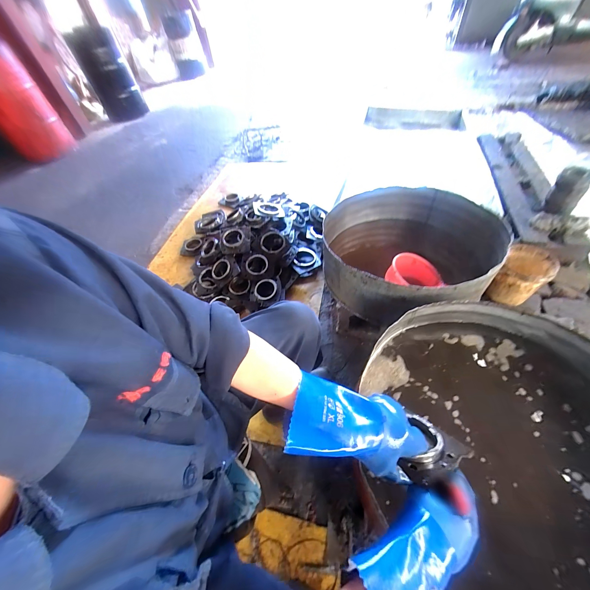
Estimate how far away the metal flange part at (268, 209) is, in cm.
136.6
